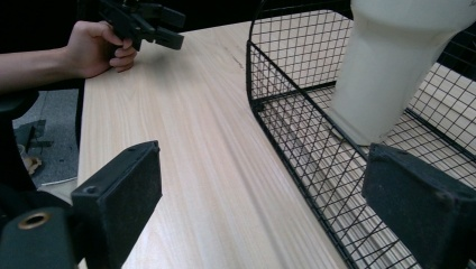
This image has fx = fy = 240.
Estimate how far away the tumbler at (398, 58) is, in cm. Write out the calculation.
Real span ≈ 8.2 cm
Edges: (353, 23), (423, 78)
Span in the image = √((423 − 353)² + (78 − 23)²) = 89 px
Depth = focal length × real span ÷ span in the image = 240 × 8.2 ÷ 89 = 22.1 cm
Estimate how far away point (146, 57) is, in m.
0.472
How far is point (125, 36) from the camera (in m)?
0.354
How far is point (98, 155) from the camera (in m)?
0.295
